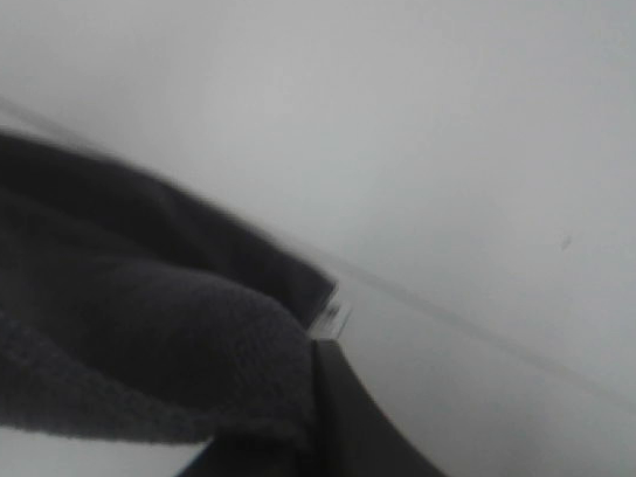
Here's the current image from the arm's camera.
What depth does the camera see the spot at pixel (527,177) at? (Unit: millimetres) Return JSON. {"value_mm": 451}
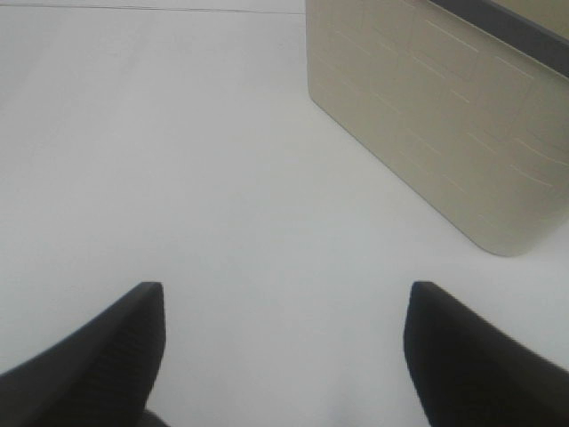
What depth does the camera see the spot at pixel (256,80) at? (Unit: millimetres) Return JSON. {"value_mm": 579}
